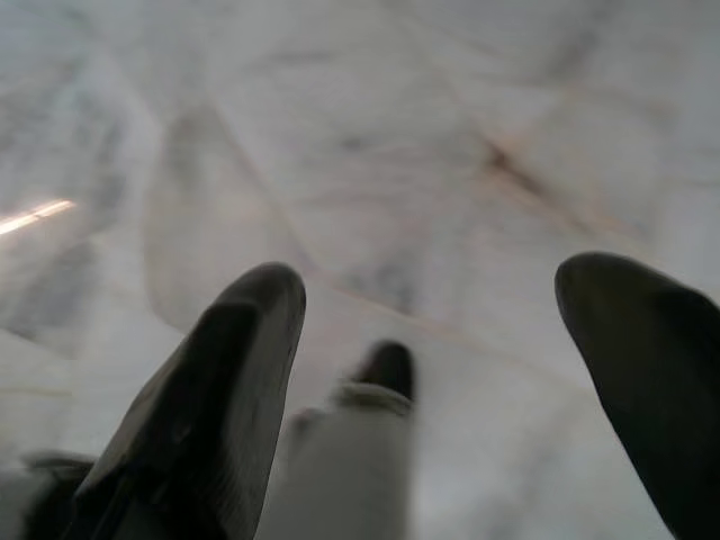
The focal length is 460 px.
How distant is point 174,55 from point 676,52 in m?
0.86

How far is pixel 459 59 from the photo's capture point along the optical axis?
0.76 m

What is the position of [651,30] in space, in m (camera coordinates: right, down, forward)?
(0.509, -0.406, 0.789)

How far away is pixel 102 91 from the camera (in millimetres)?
781

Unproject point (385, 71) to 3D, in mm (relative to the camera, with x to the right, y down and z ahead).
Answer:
(43, -323, 761)

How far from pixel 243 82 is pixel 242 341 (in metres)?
0.79

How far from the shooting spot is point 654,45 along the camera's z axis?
78.4 cm

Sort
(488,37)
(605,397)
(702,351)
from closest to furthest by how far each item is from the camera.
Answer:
(702,351) → (605,397) → (488,37)

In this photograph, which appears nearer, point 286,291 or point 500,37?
point 286,291

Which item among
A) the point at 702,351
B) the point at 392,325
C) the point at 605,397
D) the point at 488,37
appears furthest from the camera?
the point at 488,37

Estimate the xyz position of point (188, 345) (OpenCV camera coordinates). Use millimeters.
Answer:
(-25, 12, 67)

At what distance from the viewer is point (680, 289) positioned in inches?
2.88

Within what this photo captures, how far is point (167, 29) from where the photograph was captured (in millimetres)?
782

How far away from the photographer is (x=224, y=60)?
0.77m

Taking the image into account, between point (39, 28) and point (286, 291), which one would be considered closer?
point (286, 291)

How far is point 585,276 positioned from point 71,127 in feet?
2.98

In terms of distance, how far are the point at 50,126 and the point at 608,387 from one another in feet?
3.11

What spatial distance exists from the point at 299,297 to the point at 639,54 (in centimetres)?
91.6

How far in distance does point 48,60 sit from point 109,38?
0.12m

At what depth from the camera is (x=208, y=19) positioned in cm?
78.0

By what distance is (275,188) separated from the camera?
0.71 meters

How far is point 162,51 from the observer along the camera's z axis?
77.9cm
